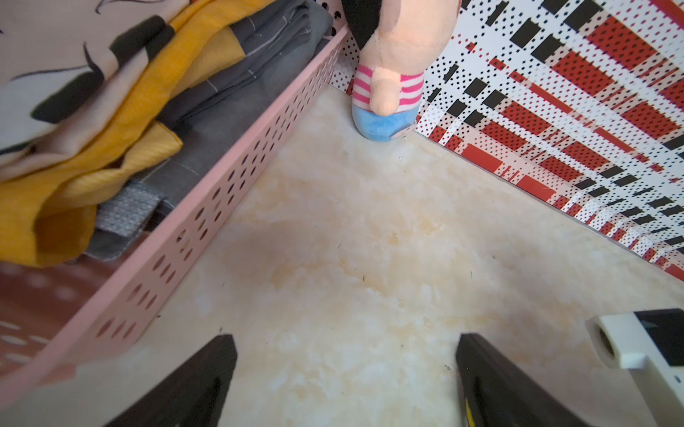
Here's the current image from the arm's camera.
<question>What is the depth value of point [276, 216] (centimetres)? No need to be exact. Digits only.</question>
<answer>21</answer>
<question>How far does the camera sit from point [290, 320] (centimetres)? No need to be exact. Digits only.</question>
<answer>18</answer>
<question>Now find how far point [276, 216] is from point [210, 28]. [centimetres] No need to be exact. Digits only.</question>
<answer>13</answer>
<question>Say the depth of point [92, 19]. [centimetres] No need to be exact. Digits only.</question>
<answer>12</answer>
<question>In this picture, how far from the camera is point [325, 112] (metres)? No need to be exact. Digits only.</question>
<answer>0.29</answer>
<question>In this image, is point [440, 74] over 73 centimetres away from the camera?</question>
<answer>no</answer>
